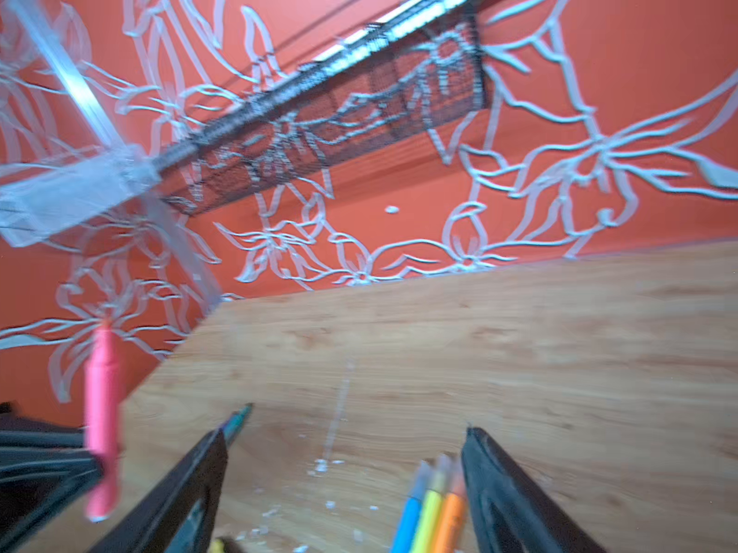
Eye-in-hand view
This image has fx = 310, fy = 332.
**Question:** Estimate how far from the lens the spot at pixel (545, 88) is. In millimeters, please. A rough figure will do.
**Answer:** 437

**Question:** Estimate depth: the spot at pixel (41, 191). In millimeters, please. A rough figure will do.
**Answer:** 492

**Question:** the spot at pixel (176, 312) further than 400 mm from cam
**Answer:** Yes

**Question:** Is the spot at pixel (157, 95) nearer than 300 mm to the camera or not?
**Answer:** No

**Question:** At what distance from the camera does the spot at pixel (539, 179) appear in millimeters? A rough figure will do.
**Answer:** 501

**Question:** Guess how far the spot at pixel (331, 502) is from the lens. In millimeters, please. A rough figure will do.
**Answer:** 336

